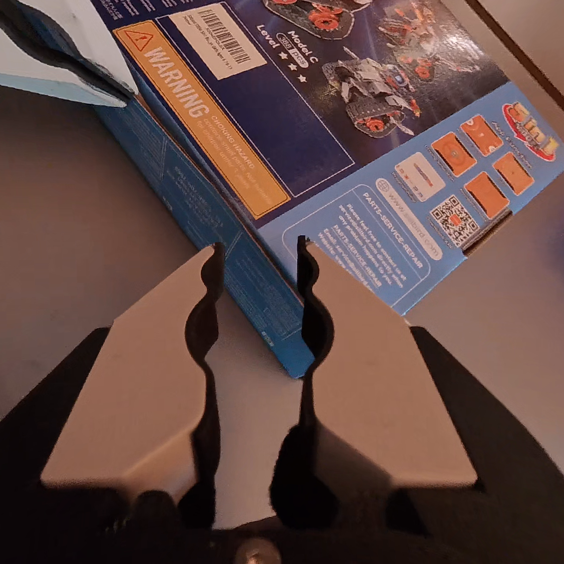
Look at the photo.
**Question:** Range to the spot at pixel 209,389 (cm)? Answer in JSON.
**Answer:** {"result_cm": 7.7}

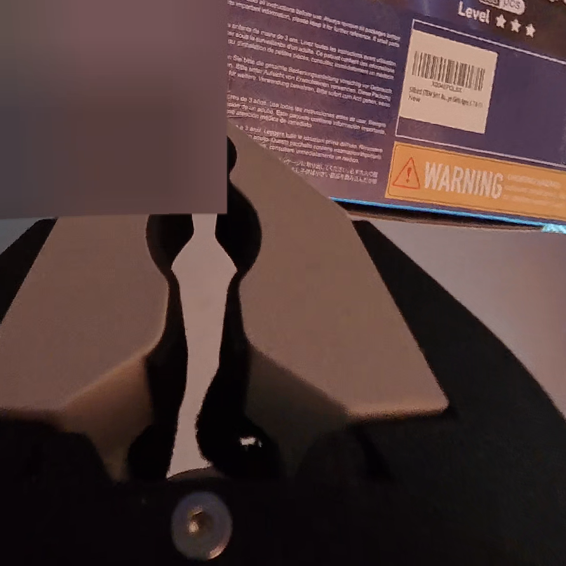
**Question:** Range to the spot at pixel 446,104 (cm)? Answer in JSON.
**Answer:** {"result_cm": 18.2}

